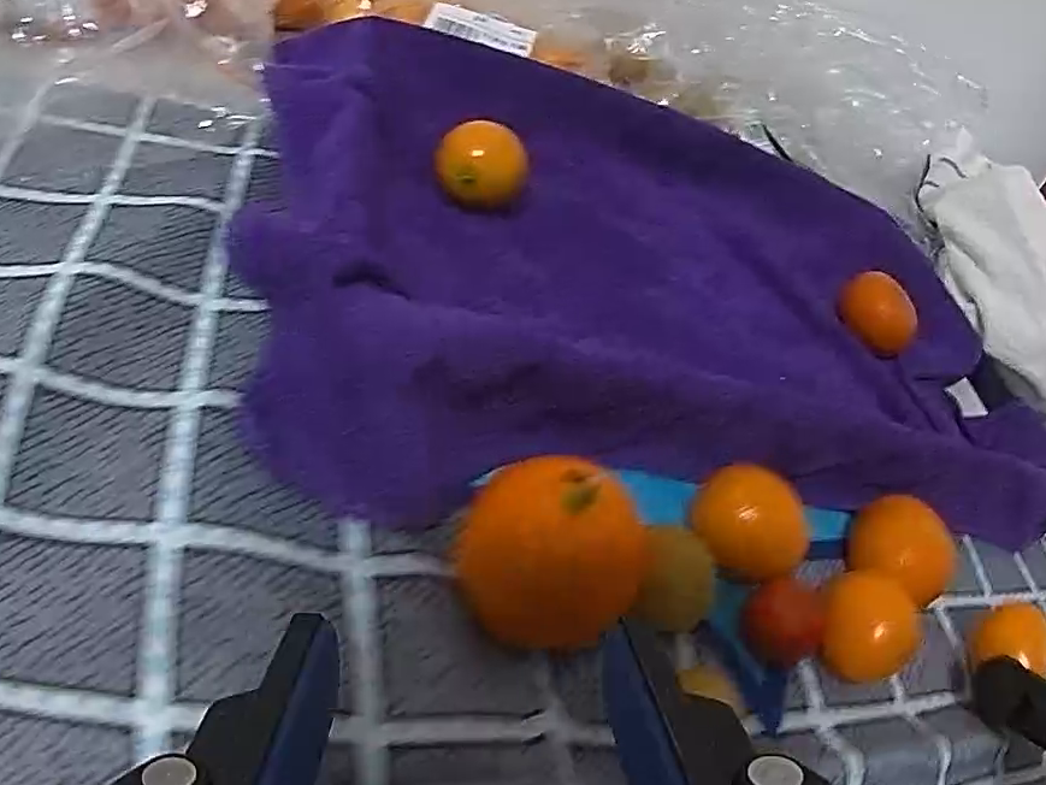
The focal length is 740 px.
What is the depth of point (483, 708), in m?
0.149
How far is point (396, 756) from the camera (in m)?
0.135
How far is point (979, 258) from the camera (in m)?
0.400
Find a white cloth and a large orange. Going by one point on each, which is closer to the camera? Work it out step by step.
White cloth: pixel (1008, 259), depth ≈ 38.1 cm
Large orange: pixel (553, 547), depth ≈ 14.5 cm
Depths: 14.5 < 38.1
Closer to the camera: large orange
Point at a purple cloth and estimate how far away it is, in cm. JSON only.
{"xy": [646, 313], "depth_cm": 26.2}
